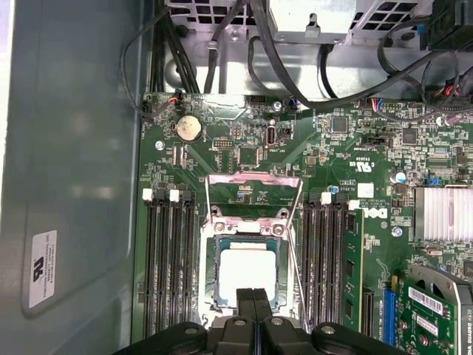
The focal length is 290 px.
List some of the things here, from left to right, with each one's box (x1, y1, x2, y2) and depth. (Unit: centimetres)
1. black cable: [119, 8, 171, 118], 22.1 cm
2. green computer motherboard: [132, 95, 473, 354], 23.2 cm
3. black cable: [204, 0, 248, 93], 25.6 cm
4. black cable: [248, 36, 275, 96], 25.2 cm
5. black cable: [250, 0, 442, 111], 17.0 cm
6. black cable: [319, 44, 338, 98], 25.0 cm
7. black cable: [377, 17, 429, 95], 22.7 cm
8. silver heat sink: [415, 188, 473, 242], 22.7 cm
9. black cable: [421, 52, 473, 114], 22.1 cm

